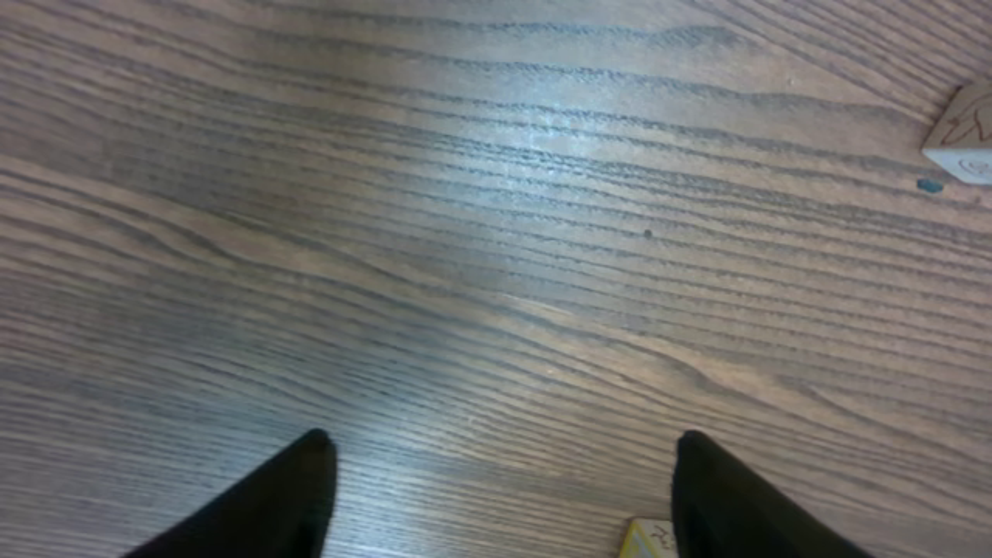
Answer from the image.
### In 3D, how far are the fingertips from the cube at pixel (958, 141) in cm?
22.4 cm

